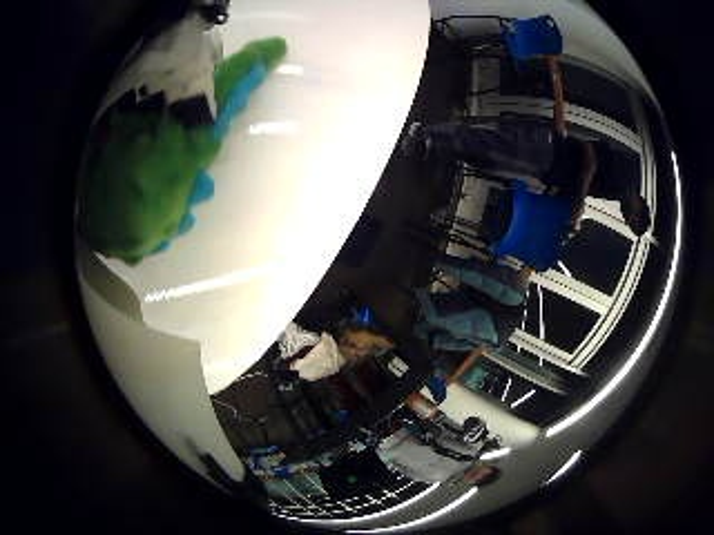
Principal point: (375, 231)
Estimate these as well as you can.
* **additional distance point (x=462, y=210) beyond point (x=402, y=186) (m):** 0.808
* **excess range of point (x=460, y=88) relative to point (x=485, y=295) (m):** 0.455
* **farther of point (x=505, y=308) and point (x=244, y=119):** point (x=505, y=308)
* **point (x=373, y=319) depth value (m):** 0.955
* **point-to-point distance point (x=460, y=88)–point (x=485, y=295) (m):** 2.138
